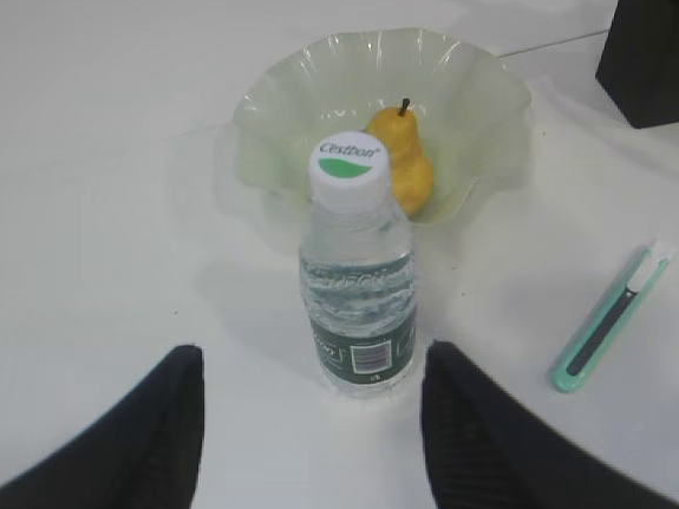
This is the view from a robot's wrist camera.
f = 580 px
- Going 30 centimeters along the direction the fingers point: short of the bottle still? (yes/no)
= no
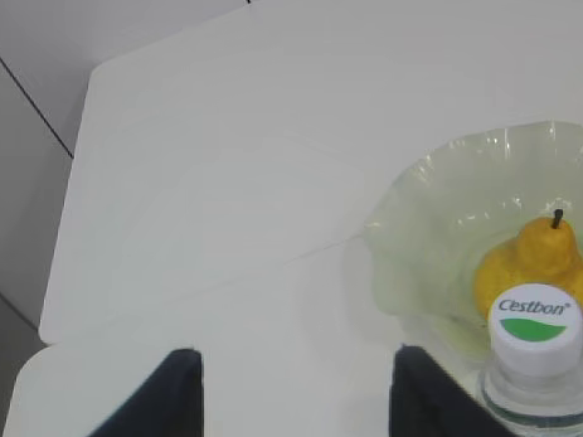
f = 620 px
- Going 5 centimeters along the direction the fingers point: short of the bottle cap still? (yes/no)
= yes
